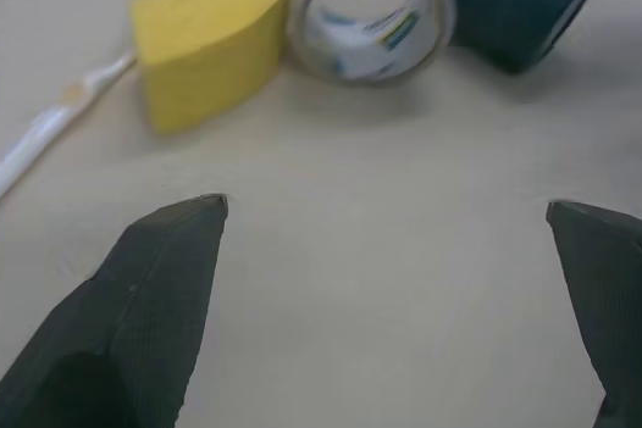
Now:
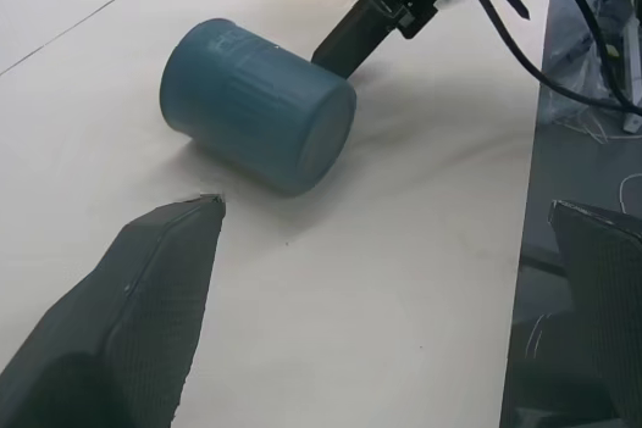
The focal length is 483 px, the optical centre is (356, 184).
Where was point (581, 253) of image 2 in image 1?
on the gripper
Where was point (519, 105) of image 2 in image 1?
out of view
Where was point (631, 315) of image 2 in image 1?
on the gripper
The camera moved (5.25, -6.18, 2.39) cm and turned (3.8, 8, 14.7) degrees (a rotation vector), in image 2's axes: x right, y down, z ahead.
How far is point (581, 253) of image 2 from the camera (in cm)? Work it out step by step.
In image 1: it moves with the camera, so can't triangulate
Depth ~ 9.0 cm
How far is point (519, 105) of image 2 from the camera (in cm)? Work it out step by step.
In image 1: out of view, so can't triangulate
Depth ~ 37.9 cm
